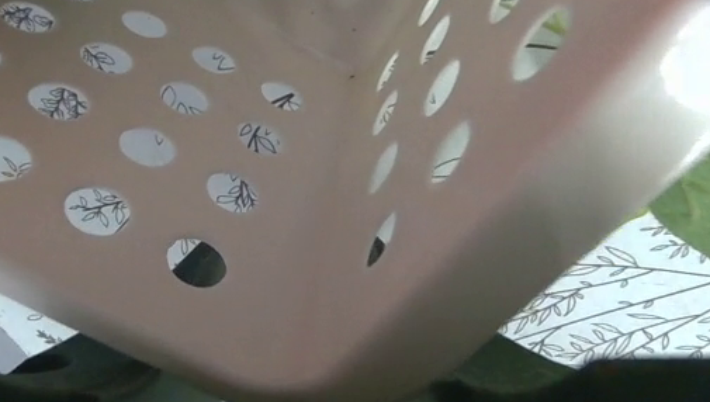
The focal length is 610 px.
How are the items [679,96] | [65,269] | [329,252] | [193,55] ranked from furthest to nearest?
1. [193,55]
2. [329,252]
3. [65,269]
4. [679,96]

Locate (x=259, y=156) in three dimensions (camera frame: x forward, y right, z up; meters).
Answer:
(0.102, -0.016, 0.008)

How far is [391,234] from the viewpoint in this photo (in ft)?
0.237

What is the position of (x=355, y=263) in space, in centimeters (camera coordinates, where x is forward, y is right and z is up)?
(7.8, 0.0, -0.8)

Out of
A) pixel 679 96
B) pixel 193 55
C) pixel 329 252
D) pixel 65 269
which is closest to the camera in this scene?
pixel 679 96

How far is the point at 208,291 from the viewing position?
7.7 cm

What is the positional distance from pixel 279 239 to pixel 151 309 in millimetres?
24

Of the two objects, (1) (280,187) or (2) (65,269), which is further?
(1) (280,187)

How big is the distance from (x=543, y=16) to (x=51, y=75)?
70mm

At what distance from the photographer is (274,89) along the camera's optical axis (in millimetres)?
118

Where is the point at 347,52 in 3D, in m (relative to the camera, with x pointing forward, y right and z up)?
(0.126, -0.002, 0.031)

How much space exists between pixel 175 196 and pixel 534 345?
0.128m

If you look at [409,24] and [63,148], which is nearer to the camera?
[63,148]

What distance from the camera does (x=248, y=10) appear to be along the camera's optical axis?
121mm

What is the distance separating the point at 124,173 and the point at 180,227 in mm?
11

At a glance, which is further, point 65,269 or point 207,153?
point 207,153

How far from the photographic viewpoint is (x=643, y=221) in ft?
0.492

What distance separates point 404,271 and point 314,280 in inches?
1.01

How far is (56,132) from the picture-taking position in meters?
0.080

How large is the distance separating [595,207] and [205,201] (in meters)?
0.055

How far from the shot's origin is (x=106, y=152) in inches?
3.26

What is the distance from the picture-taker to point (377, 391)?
6.9 centimetres

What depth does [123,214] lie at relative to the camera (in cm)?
7.7
